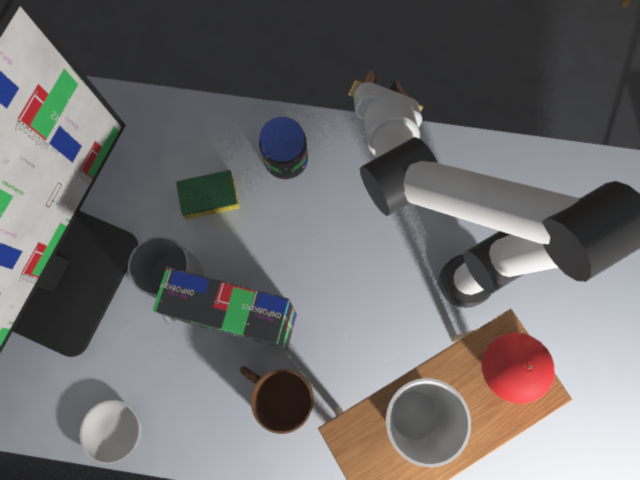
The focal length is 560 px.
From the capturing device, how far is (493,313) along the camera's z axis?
0.897 metres

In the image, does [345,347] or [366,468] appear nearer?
[366,468]

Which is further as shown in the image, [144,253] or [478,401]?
[144,253]

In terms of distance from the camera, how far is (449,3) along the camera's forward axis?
1981 mm

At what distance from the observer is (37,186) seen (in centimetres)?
73.7

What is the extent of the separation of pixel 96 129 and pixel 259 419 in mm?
485

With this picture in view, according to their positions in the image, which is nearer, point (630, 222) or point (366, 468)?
point (630, 222)

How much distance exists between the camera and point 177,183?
0.920 metres

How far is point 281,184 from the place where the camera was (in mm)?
951

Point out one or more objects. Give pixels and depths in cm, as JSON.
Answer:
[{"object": "mug", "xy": [280, 399], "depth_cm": 86.6}, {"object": "cup", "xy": [428, 422], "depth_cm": 63.6}]

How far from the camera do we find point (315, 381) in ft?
2.873

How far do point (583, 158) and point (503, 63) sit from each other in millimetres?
1092

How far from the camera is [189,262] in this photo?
32.22 inches

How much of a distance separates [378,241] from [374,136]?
290 mm

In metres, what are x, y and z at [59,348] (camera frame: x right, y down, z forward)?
(-0.413, 0.172, 0.881)

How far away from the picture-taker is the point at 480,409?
64.3 centimetres

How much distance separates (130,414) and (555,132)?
1606mm

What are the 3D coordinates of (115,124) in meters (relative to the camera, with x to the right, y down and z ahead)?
(-0.316, -0.179, 0.860)
